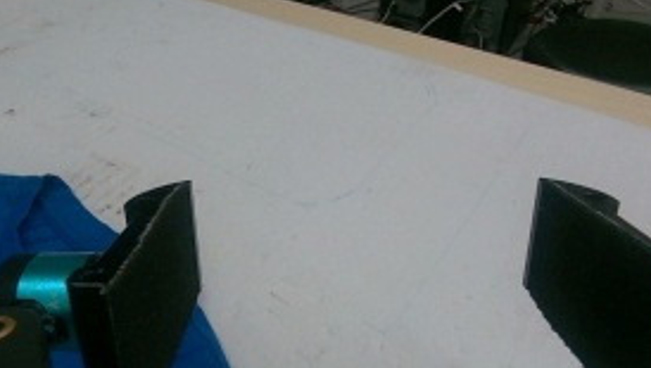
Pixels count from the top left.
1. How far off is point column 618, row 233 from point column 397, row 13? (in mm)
1743 mm
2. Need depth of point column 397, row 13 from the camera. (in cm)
171.9 cm
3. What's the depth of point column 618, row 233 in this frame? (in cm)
7.9 cm
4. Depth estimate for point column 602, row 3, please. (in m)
1.612 m
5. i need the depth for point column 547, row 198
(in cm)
9.9 cm
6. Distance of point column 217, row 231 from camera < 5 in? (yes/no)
no
